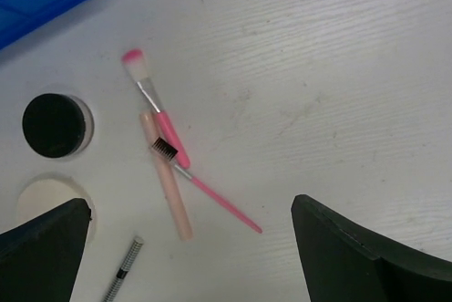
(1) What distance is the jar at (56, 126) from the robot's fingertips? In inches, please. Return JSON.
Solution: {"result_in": 9.2}
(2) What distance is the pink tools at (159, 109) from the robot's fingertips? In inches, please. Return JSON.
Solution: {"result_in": 8.1}
